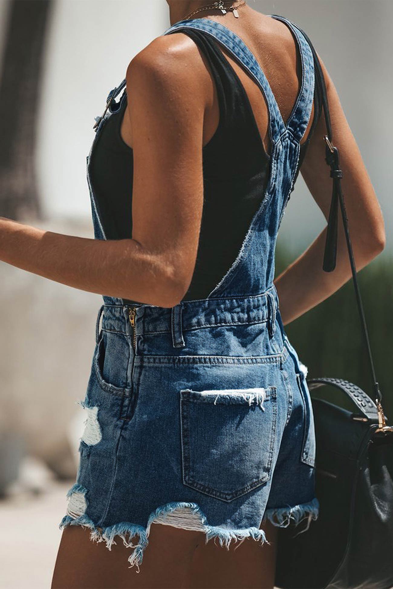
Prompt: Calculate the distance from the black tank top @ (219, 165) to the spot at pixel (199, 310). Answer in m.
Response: Just about 0.199 metres.

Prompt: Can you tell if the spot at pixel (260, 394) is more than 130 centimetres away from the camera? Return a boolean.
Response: True

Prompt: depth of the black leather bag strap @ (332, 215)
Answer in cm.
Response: 177.3 centimetres or so.

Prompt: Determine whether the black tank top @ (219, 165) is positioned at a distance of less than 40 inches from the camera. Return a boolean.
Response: False

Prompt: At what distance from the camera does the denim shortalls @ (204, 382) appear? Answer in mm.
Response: Approximately 1578 millimetres.

